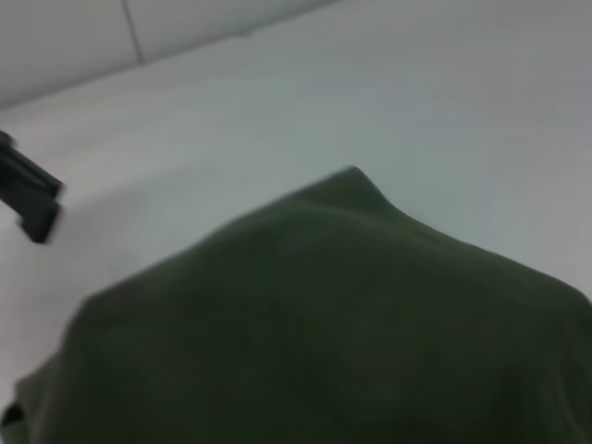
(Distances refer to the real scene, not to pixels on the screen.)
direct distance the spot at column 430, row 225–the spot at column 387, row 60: 34.7 cm
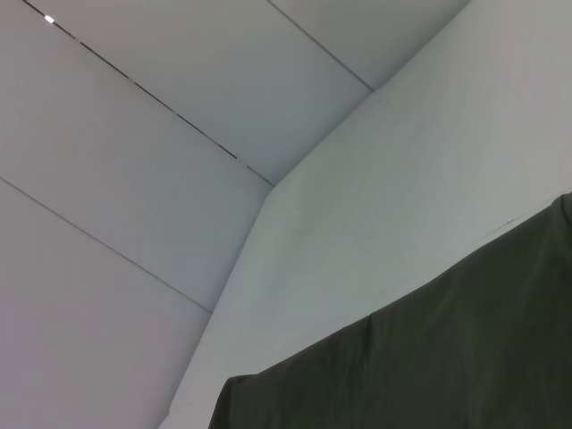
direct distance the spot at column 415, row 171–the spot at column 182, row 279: 63.7 cm
